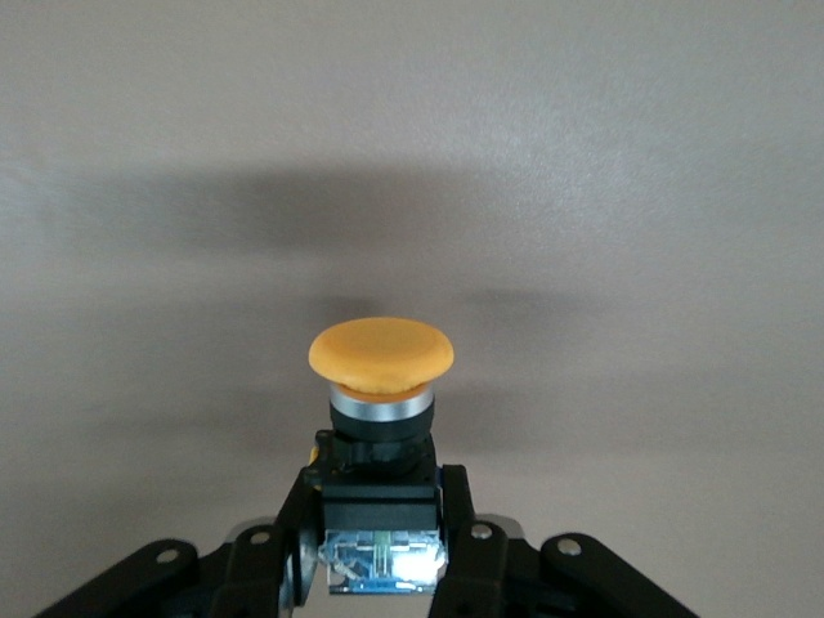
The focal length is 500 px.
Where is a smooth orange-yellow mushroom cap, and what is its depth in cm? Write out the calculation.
Position in the image: (367, 354)
Opposite edges: (309, 355), (453, 355)
Apparent span = 453 − 309 = 144 px
Physical span ≈ 3.9 cm
Distance from the camera = focal length × physical span ÷ apparent span = 500 × 3.9 ÷ 144 = 13.5 cm
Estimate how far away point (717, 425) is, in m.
0.208
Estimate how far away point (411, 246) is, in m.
0.193
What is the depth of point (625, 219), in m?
0.190
